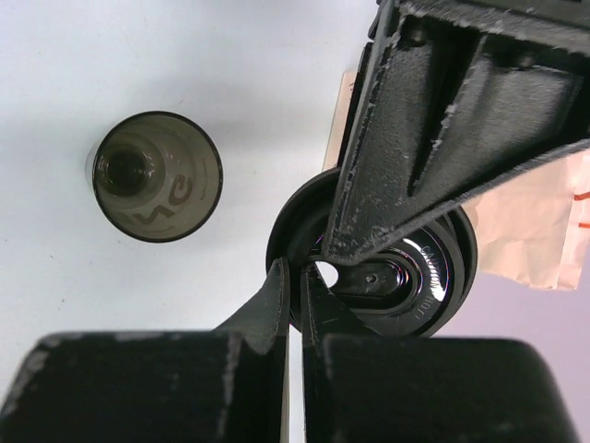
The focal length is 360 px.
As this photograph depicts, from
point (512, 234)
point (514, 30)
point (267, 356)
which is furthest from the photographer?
point (512, 234)

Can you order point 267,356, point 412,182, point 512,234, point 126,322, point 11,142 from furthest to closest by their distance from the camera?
point 126,322
point 512,234
point 11,142
point 412,182
point 267,356

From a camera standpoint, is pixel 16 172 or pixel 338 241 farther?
pixel 16 172

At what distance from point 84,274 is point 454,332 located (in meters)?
0.618

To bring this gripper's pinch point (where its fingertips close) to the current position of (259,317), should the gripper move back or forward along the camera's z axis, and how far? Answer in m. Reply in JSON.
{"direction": "back", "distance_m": 0.063}

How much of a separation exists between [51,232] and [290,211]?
237 mm

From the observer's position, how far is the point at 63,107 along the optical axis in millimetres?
273

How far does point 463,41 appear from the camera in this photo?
9.2cm

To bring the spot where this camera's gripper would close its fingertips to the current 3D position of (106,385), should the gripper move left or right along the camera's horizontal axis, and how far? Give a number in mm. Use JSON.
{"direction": "left", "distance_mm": 16}

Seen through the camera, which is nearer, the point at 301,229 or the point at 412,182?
the point at 412,182

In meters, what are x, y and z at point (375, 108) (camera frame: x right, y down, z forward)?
(0.022, -0.033, 0.103)

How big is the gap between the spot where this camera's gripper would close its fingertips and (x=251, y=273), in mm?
277

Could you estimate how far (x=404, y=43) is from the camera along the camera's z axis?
9.5cm

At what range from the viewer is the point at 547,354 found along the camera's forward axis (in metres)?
0.561

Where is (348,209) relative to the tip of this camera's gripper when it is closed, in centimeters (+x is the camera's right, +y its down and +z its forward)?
(1.7, -2.1, -3.3)

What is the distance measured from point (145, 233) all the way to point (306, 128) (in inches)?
9.93

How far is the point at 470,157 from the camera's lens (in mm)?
108

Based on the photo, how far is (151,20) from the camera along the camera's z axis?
303 millimetres

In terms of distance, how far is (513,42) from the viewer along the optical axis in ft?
0.291

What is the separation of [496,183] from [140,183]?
11.31 inches

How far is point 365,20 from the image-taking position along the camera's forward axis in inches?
18.48

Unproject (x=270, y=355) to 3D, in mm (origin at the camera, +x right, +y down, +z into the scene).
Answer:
(-4, 16, 45)

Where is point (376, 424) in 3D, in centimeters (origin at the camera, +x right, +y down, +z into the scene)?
(0.6, 1.6, 2.9)

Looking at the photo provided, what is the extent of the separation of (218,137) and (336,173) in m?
0.248

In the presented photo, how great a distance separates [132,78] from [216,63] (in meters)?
0.083

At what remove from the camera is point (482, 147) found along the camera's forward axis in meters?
0.106
